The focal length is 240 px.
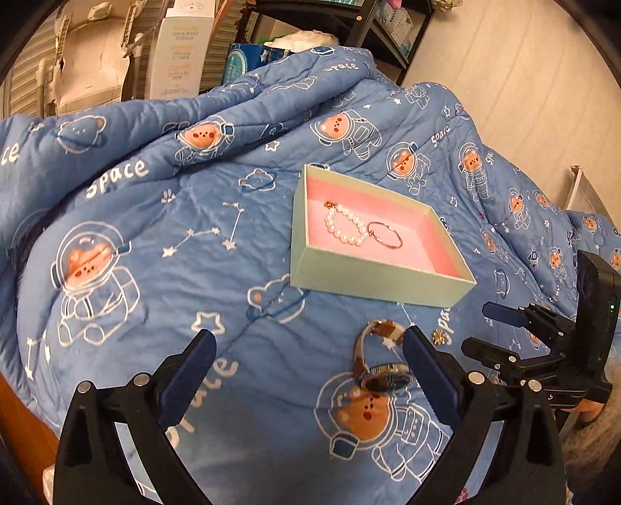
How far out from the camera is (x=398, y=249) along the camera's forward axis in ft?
0.98

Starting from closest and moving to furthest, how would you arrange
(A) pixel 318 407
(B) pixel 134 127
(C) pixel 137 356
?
1. (C) pixel 137 356
2. (A) pixel 318 407
3. (B) pixel 134 127

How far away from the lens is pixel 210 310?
15.8 cm

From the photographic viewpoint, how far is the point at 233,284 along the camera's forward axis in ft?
0.59

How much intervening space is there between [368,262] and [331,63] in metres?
0.41

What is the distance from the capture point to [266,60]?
1.256 feet

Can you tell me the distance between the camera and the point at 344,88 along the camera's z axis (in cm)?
33.9

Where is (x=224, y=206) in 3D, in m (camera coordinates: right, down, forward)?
(-0.090, -0.059, 0.237)

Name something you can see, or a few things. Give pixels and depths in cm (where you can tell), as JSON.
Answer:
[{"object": "pale green box", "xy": [379, 278], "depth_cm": 19.9}, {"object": "pearl bracelet", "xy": [344, 225]}, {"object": "shelf", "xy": [368, 27]}, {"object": "gold earring", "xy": [439, 336], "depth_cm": 21.7}, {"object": "watch", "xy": [379, 359]}, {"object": "thin rose-gold bangle", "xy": [385, 234]}]

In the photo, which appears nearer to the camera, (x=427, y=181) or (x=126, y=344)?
(x=126, y=344)

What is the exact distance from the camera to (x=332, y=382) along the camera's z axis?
0.15m

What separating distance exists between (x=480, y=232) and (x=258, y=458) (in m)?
0.57

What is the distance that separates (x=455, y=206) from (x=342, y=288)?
39.1 centimetres

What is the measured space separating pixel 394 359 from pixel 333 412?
7.7 cm

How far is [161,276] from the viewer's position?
156mm

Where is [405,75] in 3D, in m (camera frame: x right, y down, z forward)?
(0.549, -1.070, 0.978)

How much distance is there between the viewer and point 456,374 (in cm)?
6.6
